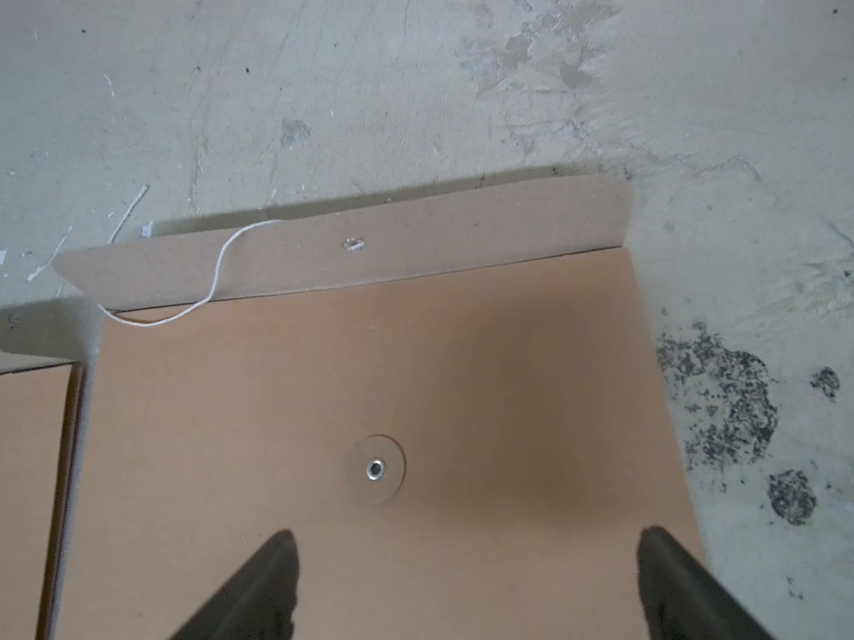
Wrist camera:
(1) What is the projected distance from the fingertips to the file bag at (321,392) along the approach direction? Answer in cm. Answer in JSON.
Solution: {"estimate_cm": 8.9}
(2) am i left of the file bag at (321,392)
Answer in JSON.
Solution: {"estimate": false}
